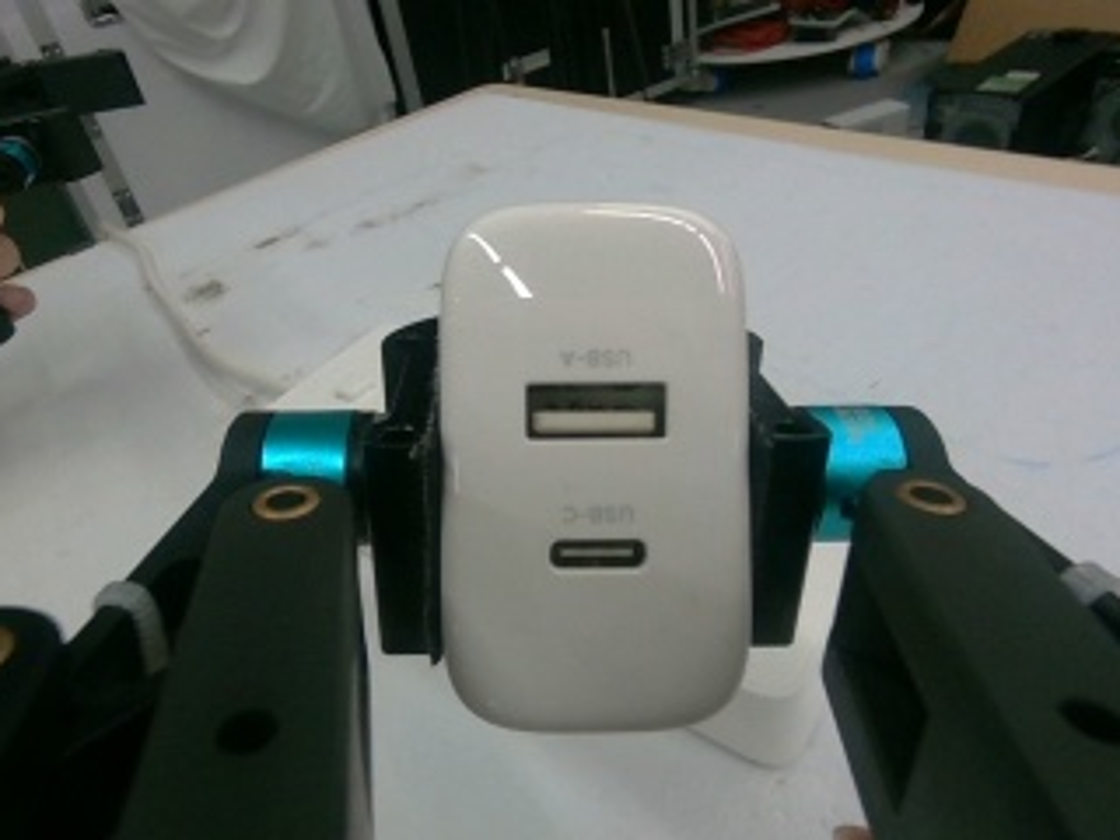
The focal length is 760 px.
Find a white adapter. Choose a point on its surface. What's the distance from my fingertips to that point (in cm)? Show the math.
Where the fingertips would meet: pixel (562, 477), depth ~ 11.2 cm
White adapter: pixel (593, 386), depth ~ 9.0 cm
Ahead = object depth - fingertip depth = 9.0 - 11.2 = -2.2 cm
Right of the fingertips ~ 0.2 cm
Down from the fingertips ~ -1.2 cm
Straight-line distance = sqrt(ahead**2 + right**2 + down**2) = sqrt((-2.2)**2 + 0.2**2 + (-1.2)**2) = 2.5 cm
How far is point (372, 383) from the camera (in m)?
0.290
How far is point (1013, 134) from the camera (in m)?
1.317
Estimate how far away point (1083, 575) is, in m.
0.073
